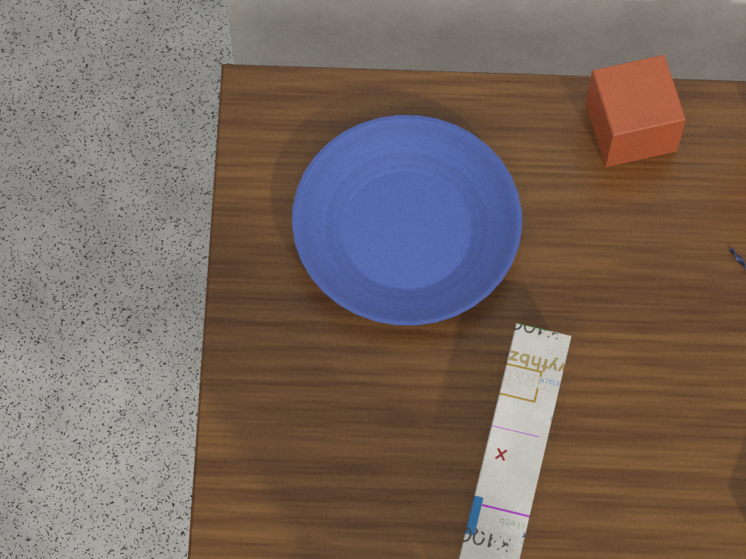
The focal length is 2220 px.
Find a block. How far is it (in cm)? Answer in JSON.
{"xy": [634, 110], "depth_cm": 156.6}
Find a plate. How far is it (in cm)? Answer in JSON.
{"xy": [406, 220], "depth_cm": 158.8}
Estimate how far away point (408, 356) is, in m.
1.553
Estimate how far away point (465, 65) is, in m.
1.877
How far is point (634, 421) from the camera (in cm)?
153.5
